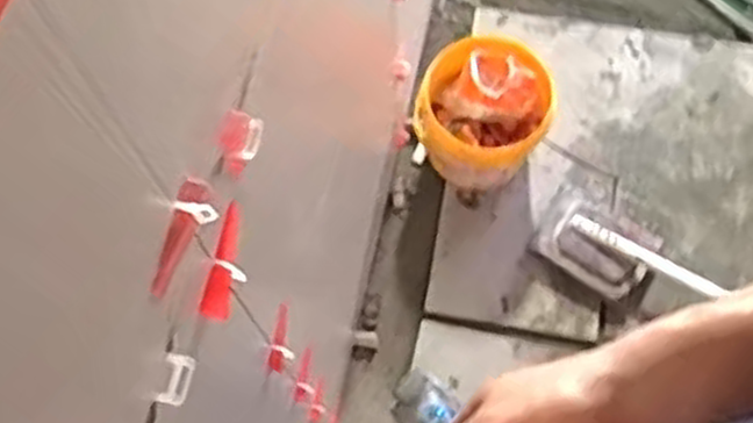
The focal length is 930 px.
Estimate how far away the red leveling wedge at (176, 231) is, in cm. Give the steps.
Endpoints: (200, 179), (151, 293)
Actual size ≈ 7.4 cm
Size in pixels = √((200 − 151)² + (293 − 179)²) = 124 px
Depth = focal length × actual size ÷ size in pixels = 930 × 7.4 ÷ 124 = 55.5 cm
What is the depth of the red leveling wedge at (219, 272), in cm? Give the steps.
Endpoints: (236, 203), (207, 319)
Actual size ≈ 8.7 cm
Size in pixels = √((236 − 207)² + (319 − 203)²) = 120 px
Depth = focal length × actual size ÷ size in pixels = 930 × 8.7 ÷ 120 = 67.4 cm
